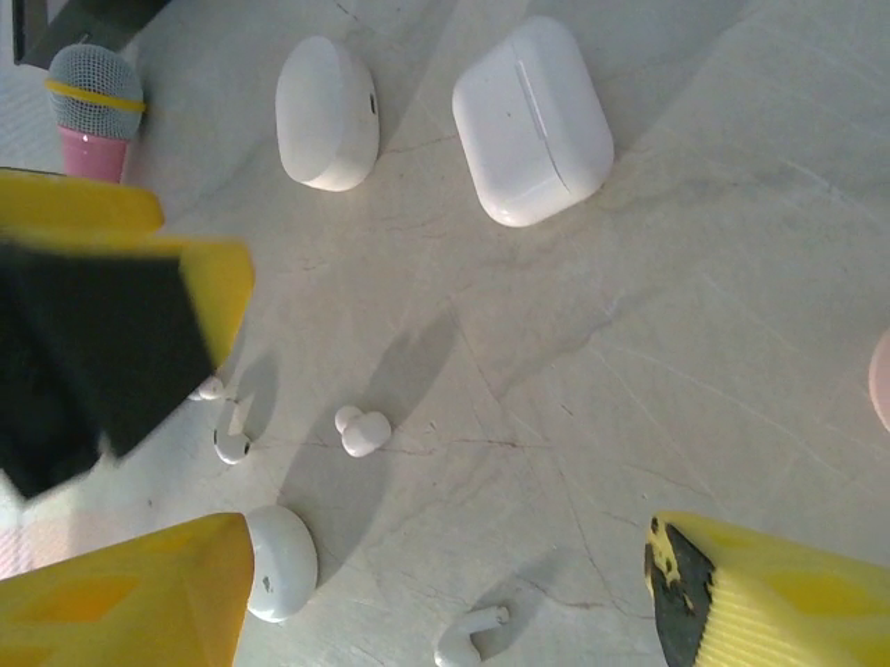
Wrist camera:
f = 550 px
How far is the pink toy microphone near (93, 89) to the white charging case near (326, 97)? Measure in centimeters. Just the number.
19.8

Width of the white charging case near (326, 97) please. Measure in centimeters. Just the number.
4.3

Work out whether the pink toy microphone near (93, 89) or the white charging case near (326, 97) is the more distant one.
pink toy microphone

